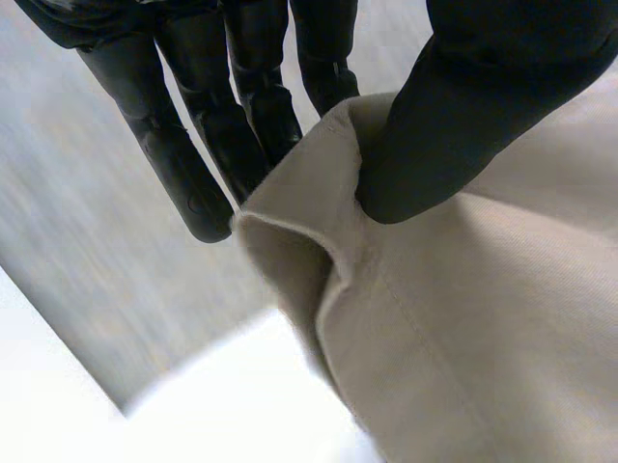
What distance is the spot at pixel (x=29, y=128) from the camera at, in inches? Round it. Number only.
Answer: 21
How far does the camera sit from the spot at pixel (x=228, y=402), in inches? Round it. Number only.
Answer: 22
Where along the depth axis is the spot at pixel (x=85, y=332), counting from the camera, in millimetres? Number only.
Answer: 593
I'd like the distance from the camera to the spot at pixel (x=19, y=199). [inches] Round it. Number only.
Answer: 22
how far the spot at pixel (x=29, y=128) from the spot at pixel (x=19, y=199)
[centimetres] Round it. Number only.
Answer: 10
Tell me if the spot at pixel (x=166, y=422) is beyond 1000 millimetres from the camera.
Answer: Nope
